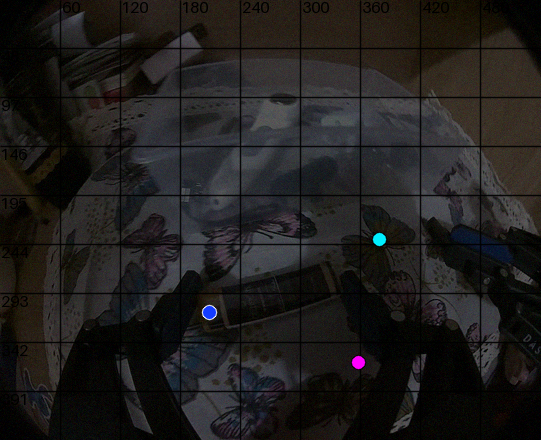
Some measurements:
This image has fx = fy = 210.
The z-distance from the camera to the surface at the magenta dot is 95 mm.
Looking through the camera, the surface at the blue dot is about 97 mm away.
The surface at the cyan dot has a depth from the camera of 145 mm.
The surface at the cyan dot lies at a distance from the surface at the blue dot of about 131 mm.
